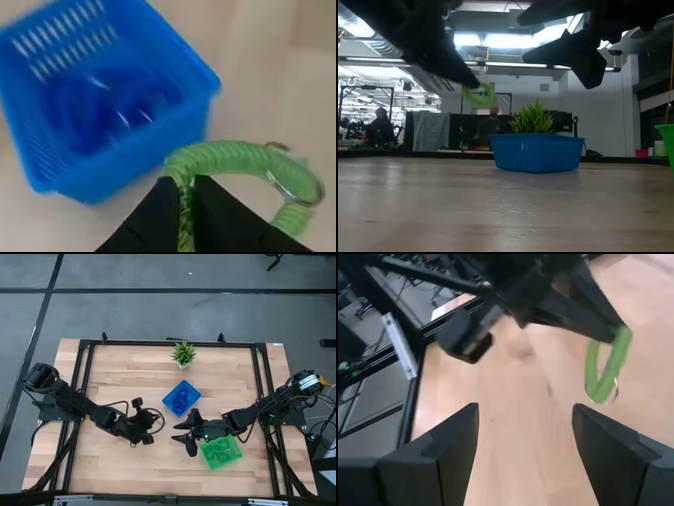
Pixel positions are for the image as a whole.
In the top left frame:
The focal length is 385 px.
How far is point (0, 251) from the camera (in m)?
0.257
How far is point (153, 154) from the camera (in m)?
0.239
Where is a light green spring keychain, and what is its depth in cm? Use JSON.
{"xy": [240, 169], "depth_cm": 12.4}
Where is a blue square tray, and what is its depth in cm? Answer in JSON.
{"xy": [98, 91], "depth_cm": 27.3}
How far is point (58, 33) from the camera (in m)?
0.314
